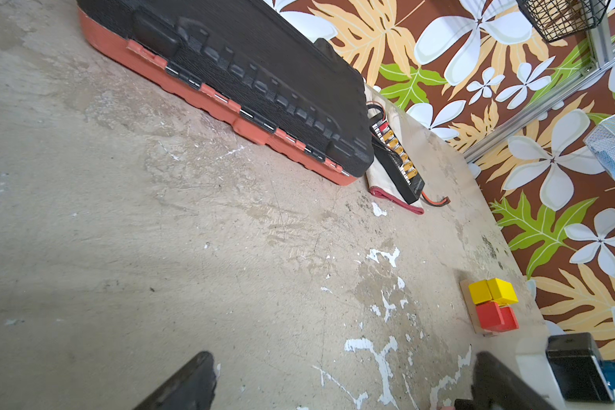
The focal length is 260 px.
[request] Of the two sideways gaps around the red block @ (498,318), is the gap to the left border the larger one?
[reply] yes
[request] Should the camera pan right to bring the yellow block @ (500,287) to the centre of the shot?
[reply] yes
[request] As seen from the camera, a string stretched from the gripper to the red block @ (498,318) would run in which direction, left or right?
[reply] right
